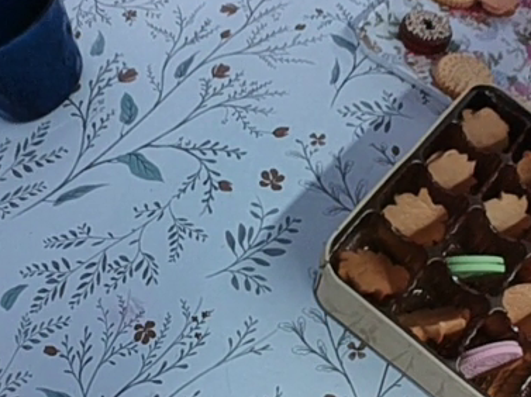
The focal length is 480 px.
The brown cookie at x=419, y=220 would fall on which page of a book spread, left or right, if the image is printed mirrored? -> Left.
Of two statements, 'the brown cookie at x=419, y=220 is left of the centre' and 'the brown cookie at x=419, y=220 is right of the centre', which is true, the first or the second? -> The second.
Hit the orange cookie at x=459, y=72 from its left side, as seen in the image: would it move toward the picture's middle? -> No.
